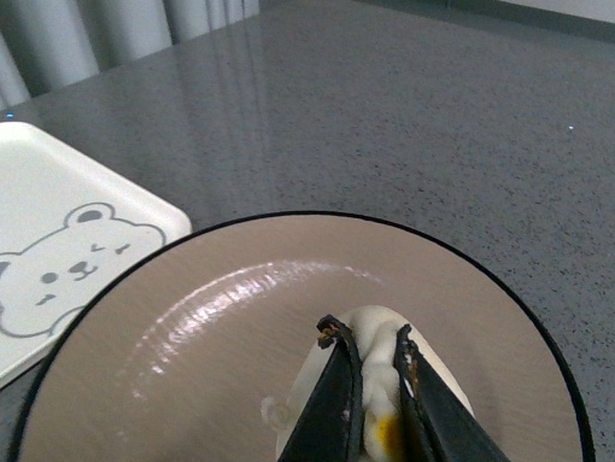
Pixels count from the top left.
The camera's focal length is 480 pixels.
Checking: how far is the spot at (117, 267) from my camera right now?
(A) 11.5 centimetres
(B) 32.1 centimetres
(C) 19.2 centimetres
(B) 32.1 centimetres
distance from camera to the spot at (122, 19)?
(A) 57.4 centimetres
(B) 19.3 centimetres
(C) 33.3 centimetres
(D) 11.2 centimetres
(A) 57.4 centimetres
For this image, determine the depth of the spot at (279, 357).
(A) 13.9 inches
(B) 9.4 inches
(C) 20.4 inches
(B) 9.4 inches
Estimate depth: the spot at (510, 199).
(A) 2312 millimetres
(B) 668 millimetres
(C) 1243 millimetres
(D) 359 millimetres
(D) 359 millimetres
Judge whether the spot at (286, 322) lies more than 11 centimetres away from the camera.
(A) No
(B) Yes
(B) Yes
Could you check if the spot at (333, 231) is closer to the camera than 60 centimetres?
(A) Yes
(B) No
(A) Yes
